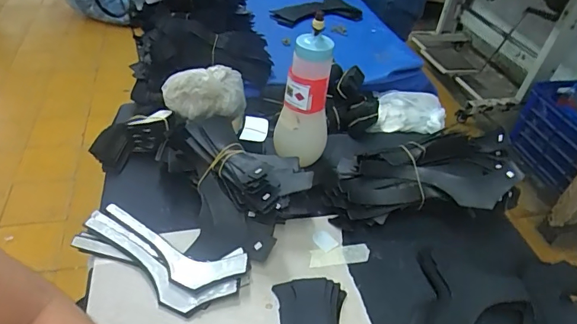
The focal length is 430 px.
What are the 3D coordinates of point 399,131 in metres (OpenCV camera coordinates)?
(0.175, -0.048, 0.680)

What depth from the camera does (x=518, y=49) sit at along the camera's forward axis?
83.34 inches

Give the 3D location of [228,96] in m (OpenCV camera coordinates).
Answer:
(-0.086, -0.094, 0.616)

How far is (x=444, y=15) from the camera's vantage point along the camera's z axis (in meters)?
2.46

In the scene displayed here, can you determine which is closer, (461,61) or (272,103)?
(272,103)

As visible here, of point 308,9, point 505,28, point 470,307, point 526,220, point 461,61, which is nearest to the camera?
point 470,307

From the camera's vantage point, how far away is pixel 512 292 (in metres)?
0.45

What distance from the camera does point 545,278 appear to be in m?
0.46

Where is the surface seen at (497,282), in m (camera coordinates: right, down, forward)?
(0.222, 0.128, 0.458)

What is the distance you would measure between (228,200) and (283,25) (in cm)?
55.5

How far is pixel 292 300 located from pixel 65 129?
1681 mm

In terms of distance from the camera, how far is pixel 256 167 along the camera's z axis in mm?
471

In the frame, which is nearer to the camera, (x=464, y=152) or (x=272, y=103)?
(x=464, y=152)

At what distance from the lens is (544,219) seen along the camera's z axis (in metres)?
1.56

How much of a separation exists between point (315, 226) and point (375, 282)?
0.10m

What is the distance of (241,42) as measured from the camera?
70.8cm

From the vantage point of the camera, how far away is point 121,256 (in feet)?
1.50

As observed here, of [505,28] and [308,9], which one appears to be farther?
[505,28]

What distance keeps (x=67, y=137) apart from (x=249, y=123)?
4.814 feet

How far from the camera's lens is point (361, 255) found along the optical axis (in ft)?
1.62

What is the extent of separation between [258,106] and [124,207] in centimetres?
29.3

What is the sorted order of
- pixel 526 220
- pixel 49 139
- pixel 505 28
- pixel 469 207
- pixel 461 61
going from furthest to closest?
1. pixel 461 61
2. pixel 505 28
3. pixel 49 139
4. pixel 526 220
5. pixel 469 207

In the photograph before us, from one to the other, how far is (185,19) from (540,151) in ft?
5.32
